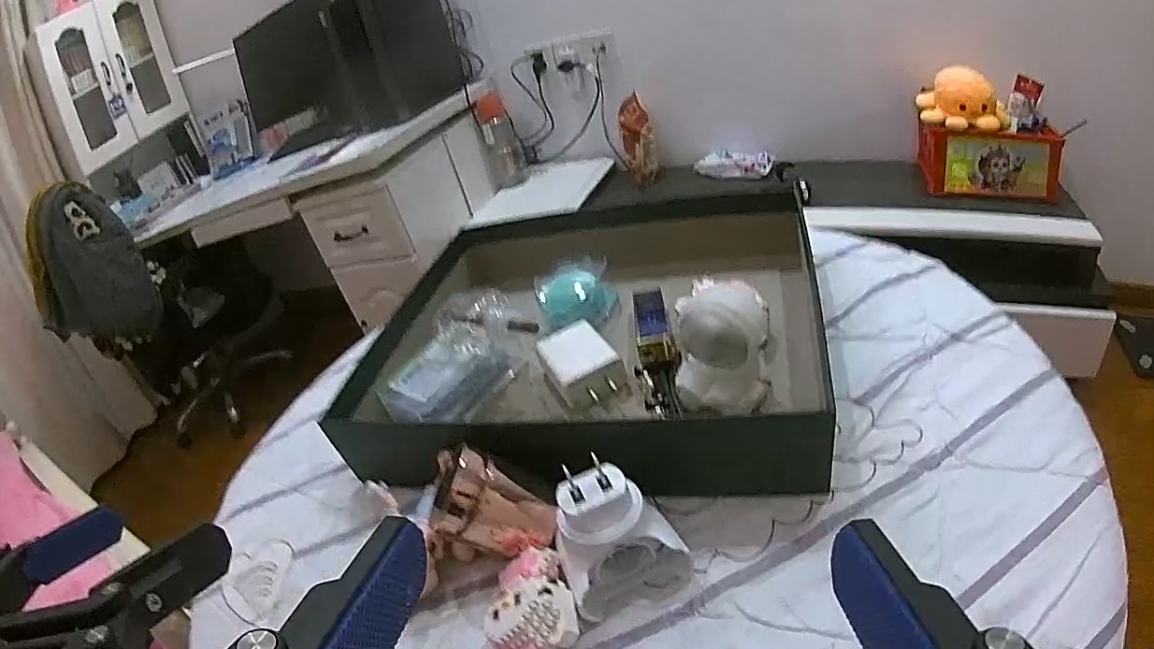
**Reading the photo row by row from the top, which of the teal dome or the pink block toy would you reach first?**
the teal dome

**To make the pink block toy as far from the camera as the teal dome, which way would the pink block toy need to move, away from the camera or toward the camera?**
away from the camera

